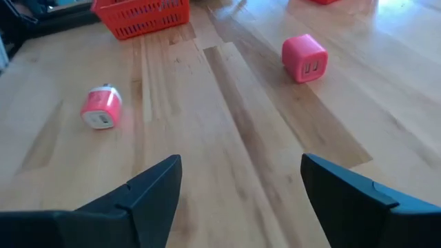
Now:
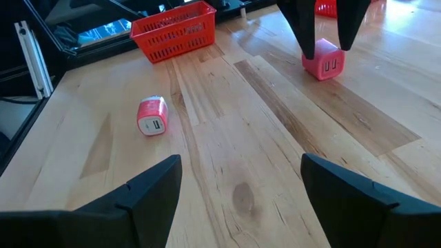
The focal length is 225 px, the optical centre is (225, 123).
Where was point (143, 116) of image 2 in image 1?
[88, 110]
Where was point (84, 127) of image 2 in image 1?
[33, 112]
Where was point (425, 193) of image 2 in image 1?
hidden
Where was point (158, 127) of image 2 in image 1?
[105, 122]
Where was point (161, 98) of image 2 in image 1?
[112, 89]
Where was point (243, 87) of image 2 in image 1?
[206, 80]
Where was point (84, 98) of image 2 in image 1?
[40, 76]
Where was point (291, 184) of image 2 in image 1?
[229, 203]
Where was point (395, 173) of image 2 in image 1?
hidden
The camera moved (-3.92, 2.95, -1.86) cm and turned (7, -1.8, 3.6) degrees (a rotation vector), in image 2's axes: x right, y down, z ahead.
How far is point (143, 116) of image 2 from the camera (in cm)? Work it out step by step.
Match in image 1: (88, 110)
Lens distortion: small
Without the rotation = (88, 110) rotated by (-7, 1.8, -3.6) degrees = (97, 146)
Disparity in x = 97 - 143 = -46 px
Pixels from centre = 97 - 225 = -128 px
Depth = (focal length * move right - pixels from centre * move ahead) / disparity = (225 * (-3.92) - (-128) * (-1.86)) / (-46) = (-882 - 238.08) / (-46) = -1120.08 / (-46) = 24.3 cm
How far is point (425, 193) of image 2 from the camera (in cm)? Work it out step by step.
Match in image 1: hidden, so can't triangulate
Depth: about 14.8 cm
